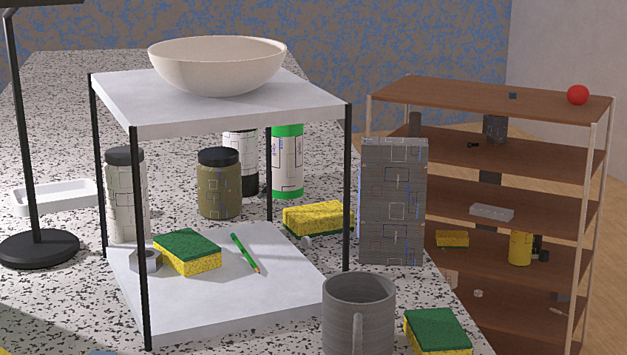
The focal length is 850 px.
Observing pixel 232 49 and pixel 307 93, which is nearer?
pixel 307 93

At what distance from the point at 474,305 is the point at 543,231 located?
0.401m

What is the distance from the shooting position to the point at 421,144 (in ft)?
3.731

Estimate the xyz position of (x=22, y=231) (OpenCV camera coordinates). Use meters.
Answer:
(-0.430, 0.080, 1.256)

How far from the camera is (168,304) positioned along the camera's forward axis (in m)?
1.047

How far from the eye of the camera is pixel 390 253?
3.893ft

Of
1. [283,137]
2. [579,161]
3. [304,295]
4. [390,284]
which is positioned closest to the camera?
[390,284]

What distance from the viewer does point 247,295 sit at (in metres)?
1.070

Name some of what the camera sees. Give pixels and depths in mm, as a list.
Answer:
- nut (151, 260): 1123 mm
- sponge (435, 332): 964 mm
- pencil (245, 253): 1172 mm
- tray (56, 197): 1434 mm

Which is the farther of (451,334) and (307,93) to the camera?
(307,93)

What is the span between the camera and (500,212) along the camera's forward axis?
2.457 m

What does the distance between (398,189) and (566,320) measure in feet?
5.312

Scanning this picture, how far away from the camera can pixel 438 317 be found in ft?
3.269

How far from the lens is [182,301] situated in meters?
1.054

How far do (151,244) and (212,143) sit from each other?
546mm

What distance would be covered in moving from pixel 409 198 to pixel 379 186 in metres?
0.045

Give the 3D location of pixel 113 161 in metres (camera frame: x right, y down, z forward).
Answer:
(-0.282, -0.022, 1.197)

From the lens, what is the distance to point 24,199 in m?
1.424
